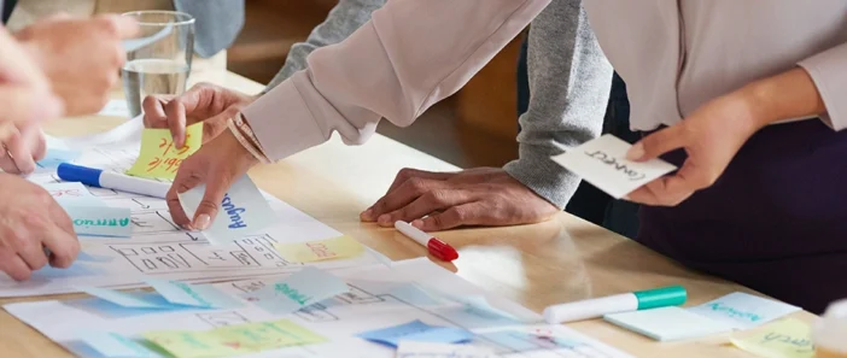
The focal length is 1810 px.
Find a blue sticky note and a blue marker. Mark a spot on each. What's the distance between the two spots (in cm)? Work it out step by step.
Blue sticky note: pixel (416, 334), depth ≈ 161.8 cm
Blue marker: pixel (111, 180), depth ≈ 206.4 cm
Gap across the image ≈ 37.6 cm
Depth gap = 206.4 - 161.8 = 44.6 cm
Distance = sqrt(gap across the image^2 + depth gap^2) = sqrt(37.6^2 + 44.6^2) = 58.3 cm
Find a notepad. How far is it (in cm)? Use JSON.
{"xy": [667, 323], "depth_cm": 167.9}
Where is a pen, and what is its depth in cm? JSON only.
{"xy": [615, 304], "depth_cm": 170.0}
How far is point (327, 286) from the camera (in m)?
1.72
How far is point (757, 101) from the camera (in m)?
1.67
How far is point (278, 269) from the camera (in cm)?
178.6
